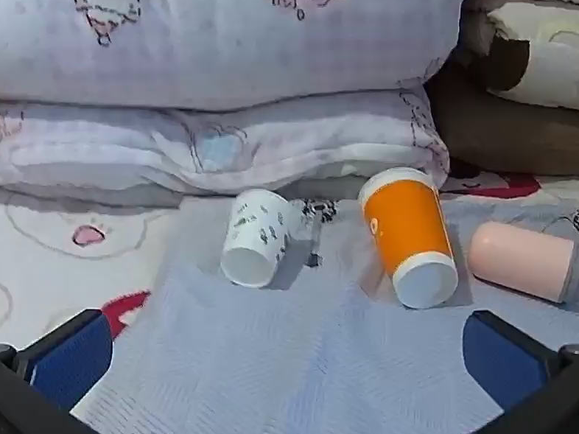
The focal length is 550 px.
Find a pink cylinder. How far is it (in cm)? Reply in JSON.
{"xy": [530, 261], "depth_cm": 48.3}
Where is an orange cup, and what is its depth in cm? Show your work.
Position in the image: (399, 202)
Opposite edges: (379, 250), (444, 225)
Size in pixels = √((444 - 379)² + (250 - 225)²) = 70 px
Real size ≈ 6.8 cm
Depth = focal length × real size / size in pixels = 550 × 6.8 / 70 = 53.4 cm
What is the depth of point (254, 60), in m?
0.586
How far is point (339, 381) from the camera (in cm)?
42.2
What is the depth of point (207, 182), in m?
0.648
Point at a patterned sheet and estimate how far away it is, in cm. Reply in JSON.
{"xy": [10, 268], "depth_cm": 55.9}
